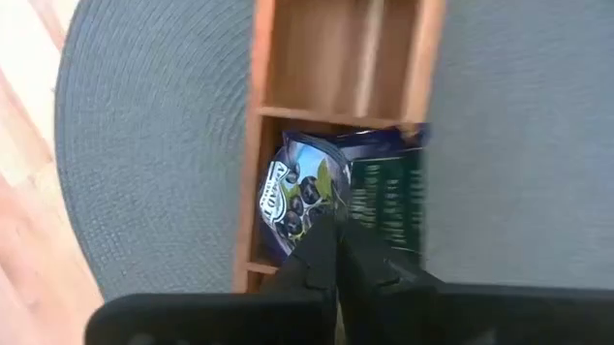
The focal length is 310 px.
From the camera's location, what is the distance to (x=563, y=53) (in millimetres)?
166

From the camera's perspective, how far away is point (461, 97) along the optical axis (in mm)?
176

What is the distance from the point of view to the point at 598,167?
17.0cm

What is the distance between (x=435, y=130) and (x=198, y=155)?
146 mm

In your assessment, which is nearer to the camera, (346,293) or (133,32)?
(346,293)

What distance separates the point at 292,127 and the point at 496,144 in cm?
11.6

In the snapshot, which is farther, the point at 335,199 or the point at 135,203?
the point at 135,203

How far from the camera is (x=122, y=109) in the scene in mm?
205

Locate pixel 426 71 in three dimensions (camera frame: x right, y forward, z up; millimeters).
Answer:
(50, 131, 42)

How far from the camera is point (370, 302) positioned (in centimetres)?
6.5

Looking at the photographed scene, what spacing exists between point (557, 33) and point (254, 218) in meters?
0.18

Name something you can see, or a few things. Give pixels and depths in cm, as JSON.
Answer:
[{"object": "dark navy tea sachet", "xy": [305, 196], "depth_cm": 13.3}]

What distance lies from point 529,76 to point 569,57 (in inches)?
0.81

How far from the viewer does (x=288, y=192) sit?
0.449ft

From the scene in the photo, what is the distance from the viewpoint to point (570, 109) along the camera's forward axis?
0.554 feet

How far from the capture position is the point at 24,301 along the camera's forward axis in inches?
9.43

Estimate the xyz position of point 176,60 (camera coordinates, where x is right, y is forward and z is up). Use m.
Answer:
(-0.082, 0.195, 0.070)

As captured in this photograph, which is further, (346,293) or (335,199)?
(335,199)
